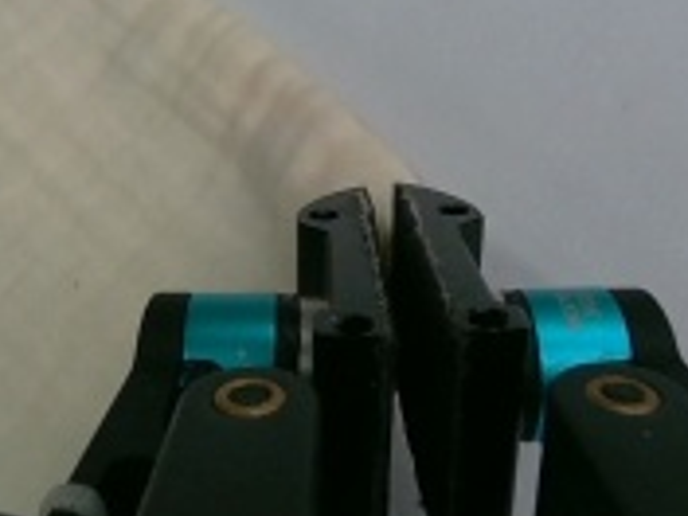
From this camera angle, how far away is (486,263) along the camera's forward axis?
0.120m

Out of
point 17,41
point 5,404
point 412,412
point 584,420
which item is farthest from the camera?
point 17,41

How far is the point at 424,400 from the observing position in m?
0.086

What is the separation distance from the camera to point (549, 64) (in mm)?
132

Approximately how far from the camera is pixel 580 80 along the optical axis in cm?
13.1

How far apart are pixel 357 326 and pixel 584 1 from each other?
0.082m

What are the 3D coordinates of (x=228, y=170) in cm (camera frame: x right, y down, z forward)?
(-1.7, -1.3, 12.7)

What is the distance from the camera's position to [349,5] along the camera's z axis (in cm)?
13.7

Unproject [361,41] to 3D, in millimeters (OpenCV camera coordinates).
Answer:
(3, -35, 135)

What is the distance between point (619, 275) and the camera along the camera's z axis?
4.68 inches

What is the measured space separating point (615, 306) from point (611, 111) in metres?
0.054

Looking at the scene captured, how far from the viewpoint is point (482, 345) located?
0.251ft

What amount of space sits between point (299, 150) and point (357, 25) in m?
0.024

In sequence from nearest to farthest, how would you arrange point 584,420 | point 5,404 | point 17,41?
point 584,420 → point 5,404 → point 17,41

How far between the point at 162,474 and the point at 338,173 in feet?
0.235

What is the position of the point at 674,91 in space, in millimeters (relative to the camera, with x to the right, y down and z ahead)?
(49, -25, 129)

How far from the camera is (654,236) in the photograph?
0.396ft

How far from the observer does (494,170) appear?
12.5 centimetres

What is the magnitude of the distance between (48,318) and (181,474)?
0.216 feet

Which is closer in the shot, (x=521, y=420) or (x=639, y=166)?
(x=521, y=420)

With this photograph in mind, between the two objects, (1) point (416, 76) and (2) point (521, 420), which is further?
(1) point (416, 76)
